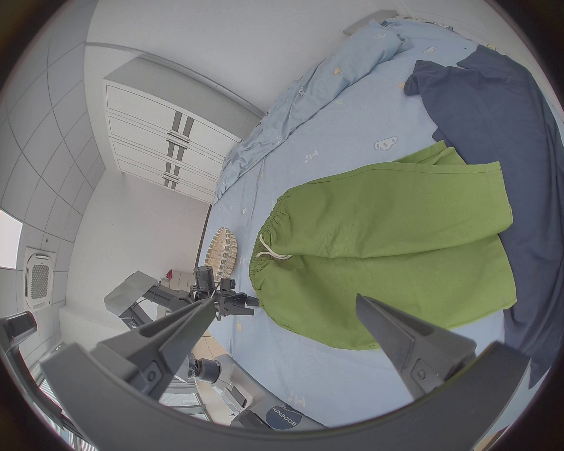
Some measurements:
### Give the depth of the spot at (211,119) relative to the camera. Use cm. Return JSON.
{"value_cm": 108.5}

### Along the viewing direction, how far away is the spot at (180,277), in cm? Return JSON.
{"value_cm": 265.6}

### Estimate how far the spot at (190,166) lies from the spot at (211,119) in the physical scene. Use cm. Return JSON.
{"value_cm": 72.7}

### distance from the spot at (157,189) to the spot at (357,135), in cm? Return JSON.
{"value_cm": 352.2}

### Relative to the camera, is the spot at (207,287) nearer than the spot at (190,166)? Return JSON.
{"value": true}

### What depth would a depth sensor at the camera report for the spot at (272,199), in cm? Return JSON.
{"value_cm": 53.9}

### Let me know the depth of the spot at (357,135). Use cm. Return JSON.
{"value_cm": 31.7}

